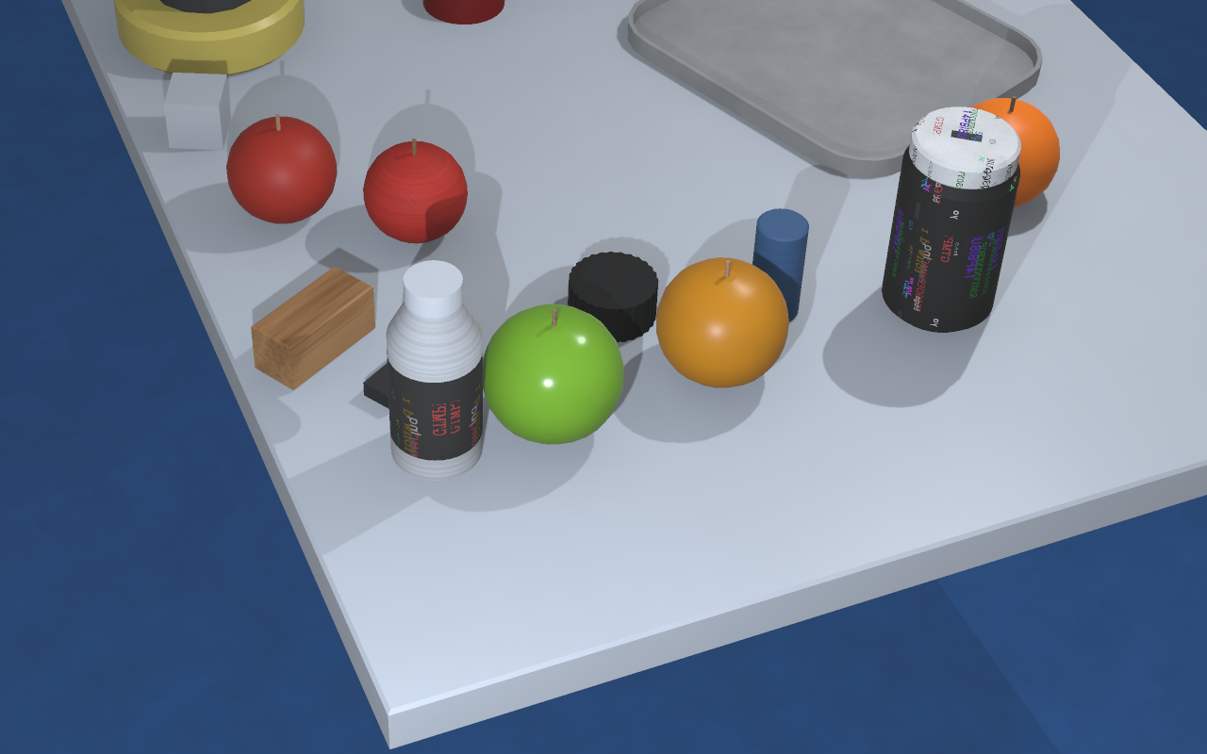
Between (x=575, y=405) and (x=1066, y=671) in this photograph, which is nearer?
(x=575, y=405)

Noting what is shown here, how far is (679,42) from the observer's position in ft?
4.784

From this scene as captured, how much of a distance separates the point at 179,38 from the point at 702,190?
13.91 inches

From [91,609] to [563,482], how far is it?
3.447 feet

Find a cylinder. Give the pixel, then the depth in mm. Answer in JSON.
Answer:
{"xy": [783, 252], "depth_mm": 1214}

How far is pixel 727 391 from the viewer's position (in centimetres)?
120.9

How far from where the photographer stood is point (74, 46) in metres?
2.771

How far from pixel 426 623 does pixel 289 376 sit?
7.41 inches

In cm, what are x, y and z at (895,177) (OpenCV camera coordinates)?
(18.4, -12.6, 136.1)

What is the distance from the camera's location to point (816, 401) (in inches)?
47.45

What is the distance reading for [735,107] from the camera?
4.601 feet

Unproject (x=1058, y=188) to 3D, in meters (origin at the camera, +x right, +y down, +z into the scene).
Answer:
(0.287, -0.119, 1.358)

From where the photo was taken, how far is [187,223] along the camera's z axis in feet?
4.269

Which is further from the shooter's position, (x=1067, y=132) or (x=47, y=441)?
(x=47, y=441)

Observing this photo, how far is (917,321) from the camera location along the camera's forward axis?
1.244 meters

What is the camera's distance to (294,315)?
1194 mm

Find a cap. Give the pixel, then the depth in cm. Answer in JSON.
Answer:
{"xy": [616, 292], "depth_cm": 122.9}

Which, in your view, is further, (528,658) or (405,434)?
(405,434)

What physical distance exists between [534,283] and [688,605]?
263mm
